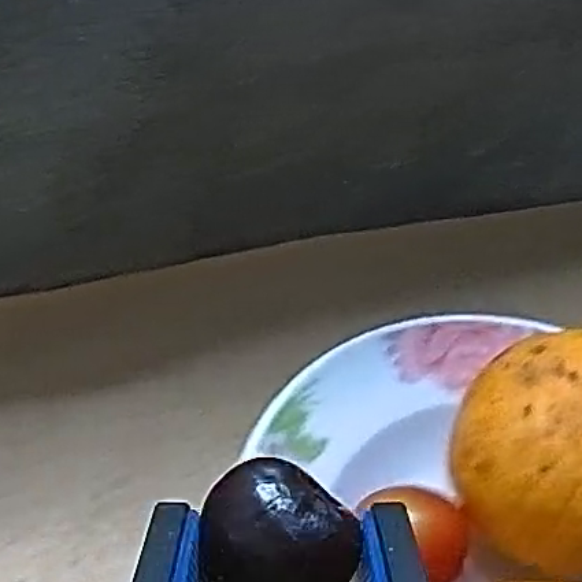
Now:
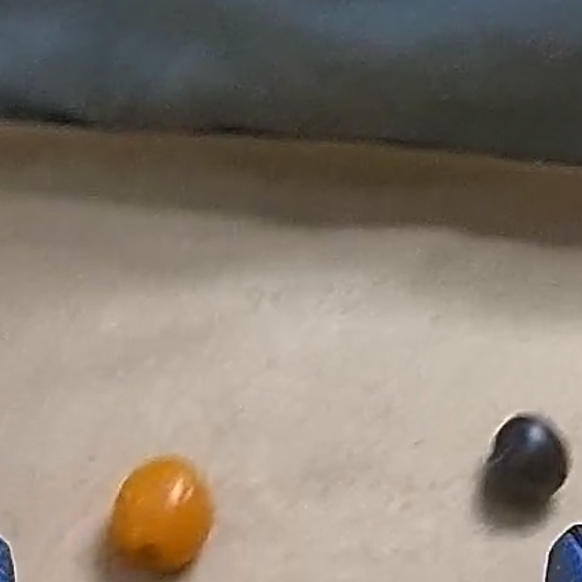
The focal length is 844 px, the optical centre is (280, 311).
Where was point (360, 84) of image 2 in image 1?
out of view
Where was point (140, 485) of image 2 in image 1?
out of view
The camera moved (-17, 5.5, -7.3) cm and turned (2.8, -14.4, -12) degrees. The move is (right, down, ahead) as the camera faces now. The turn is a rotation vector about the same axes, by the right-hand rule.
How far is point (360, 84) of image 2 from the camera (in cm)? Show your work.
In image 1: out of view, so can't triangulate
Depth ~ 28.3 cm
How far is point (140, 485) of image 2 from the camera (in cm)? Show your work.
In image 1: out of view, so can't triangulate
Depth ~ 19.7 cm
